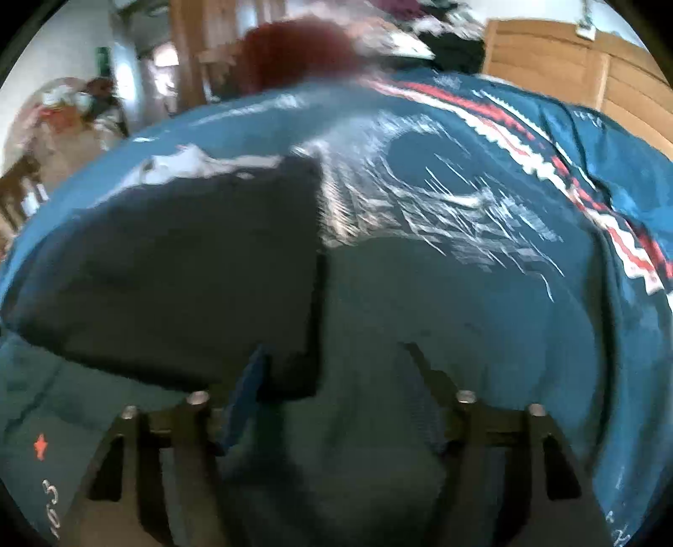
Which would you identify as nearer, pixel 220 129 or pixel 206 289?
pixel 206 289

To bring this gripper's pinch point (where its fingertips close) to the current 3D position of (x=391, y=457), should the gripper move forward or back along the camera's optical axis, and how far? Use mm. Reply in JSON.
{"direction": "back", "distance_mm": 39}

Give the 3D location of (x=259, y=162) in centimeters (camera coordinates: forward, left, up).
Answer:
(28.4, 9.2, 14.4)

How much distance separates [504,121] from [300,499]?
561 mm

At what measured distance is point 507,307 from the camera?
12.4 centimetres

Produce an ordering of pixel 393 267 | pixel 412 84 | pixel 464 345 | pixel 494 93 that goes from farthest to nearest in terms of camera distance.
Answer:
pixel 412 84, pixel 494 93, pixel 393 267, pixel 464 345

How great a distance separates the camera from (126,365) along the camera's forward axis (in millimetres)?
110

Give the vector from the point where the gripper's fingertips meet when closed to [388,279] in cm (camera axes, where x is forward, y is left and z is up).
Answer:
(2.1, -3.1, 3.7)

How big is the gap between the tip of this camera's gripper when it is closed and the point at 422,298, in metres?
0.055

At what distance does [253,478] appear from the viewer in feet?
0.280

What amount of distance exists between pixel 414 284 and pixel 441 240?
1.78 inches

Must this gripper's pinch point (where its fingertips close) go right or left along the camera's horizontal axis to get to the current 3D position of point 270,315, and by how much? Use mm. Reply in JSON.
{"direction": "left", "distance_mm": 35}

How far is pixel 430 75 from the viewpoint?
0.757 m

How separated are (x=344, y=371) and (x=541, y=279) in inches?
5.54

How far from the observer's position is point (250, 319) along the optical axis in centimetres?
13.0

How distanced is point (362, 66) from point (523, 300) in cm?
141.1

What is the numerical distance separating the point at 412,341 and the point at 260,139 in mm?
369

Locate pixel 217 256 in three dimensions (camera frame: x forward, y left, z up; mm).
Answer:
(162, 80, 16)

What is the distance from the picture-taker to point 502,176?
0.216 m

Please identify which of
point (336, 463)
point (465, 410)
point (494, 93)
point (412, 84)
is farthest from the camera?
point (412, 84)

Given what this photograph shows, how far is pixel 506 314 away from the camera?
0.122 m

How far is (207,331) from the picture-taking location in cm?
12.5

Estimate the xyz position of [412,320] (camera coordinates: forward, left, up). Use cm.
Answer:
(13.0, -4.1, -2.1)

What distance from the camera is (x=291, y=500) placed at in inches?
3.14

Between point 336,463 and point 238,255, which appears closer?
point 336,463

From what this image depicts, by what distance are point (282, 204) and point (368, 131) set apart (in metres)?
0.191

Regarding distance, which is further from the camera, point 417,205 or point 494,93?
point 494,93
